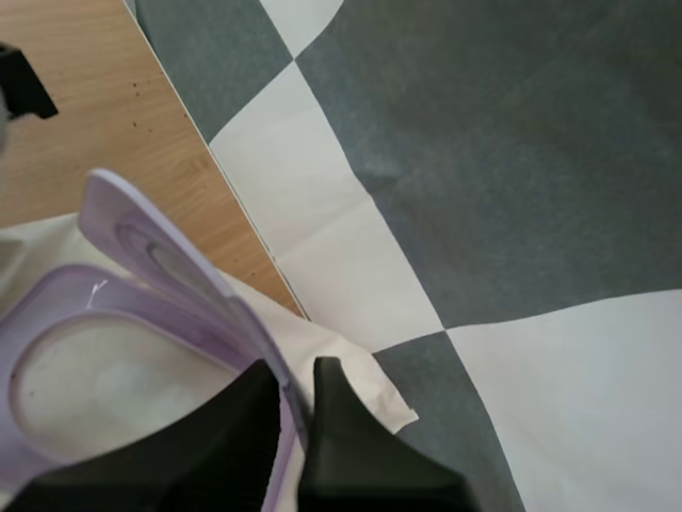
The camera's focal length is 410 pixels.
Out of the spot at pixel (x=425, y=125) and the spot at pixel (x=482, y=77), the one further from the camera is the spot at pixel (x=425, y=125).
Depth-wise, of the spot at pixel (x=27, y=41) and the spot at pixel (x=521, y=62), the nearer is the spot at pixel (x=521, y=62).
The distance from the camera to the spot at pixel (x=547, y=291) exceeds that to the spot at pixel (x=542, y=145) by 0.8 in.
